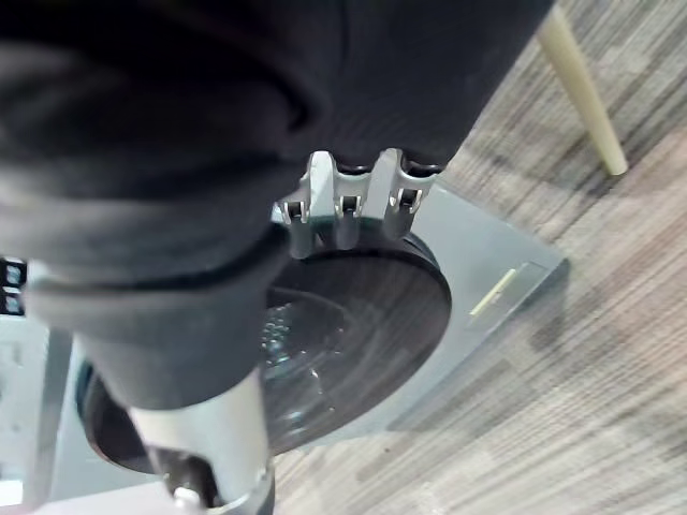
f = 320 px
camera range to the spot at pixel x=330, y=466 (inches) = 39.5
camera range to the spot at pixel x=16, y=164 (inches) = 1.6
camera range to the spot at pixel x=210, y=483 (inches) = 2.9
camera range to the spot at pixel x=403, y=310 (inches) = 14.4
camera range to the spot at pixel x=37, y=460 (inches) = 11.3
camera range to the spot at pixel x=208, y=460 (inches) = 2.9
